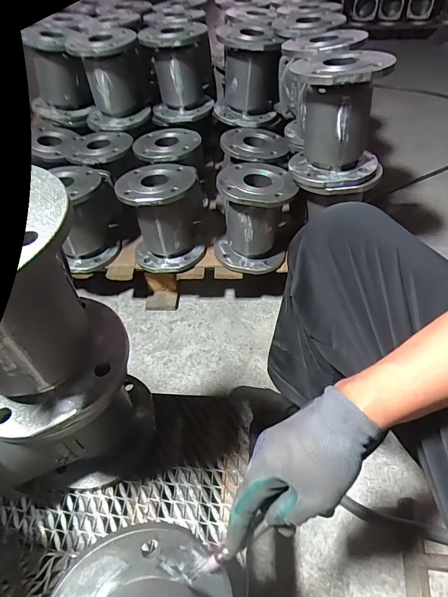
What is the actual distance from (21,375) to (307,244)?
0.342 m

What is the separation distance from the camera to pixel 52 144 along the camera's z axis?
3.305 ft

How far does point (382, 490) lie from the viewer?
2.270 ft

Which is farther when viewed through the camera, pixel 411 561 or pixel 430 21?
pixel 430 21

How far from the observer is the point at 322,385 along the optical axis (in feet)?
1.812

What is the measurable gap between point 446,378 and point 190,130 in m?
0.870

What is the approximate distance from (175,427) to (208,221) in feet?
1.966

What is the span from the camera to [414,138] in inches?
59.99

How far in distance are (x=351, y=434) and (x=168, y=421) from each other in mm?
349

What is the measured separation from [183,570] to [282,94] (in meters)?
0.970

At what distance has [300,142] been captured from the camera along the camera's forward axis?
0.875 metres

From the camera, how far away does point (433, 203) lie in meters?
1.289

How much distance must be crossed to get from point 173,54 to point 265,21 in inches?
9.60

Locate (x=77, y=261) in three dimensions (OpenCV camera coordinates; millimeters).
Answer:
(-369, -92, 914)

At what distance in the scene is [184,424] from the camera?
581 millimetres

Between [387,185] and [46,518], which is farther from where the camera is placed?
[387,185]

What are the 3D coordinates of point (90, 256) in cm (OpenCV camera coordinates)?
(-34.3, -10.9, 93.0)

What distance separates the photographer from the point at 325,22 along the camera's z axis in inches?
31.97

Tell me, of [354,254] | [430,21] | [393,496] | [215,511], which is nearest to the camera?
[354,254]

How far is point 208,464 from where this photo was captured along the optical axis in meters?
0.539

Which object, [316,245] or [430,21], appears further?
[430,21]

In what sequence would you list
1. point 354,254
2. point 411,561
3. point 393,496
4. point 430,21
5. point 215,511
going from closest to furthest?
point 354,254
point 215,511
point 411,561
point 393,496
point 430,21

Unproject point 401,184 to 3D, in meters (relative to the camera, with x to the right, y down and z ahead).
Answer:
(0.680, -0.438, 1.391)
